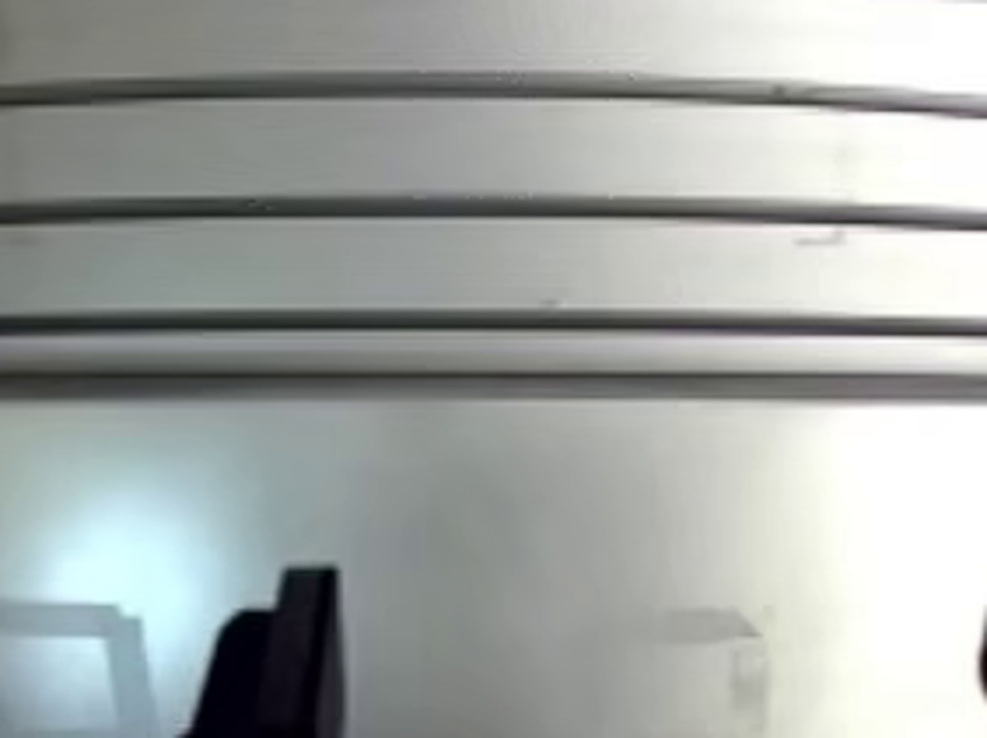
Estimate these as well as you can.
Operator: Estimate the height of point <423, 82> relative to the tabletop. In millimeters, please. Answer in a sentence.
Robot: It's 0 mm up.
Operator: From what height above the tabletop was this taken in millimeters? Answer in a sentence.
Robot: It's 520 mm up.
